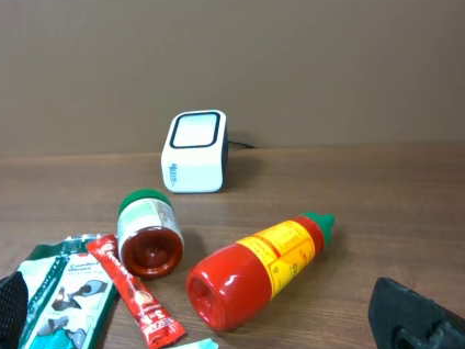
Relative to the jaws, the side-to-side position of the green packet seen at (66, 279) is five inches left.
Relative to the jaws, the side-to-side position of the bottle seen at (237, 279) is one inch right.
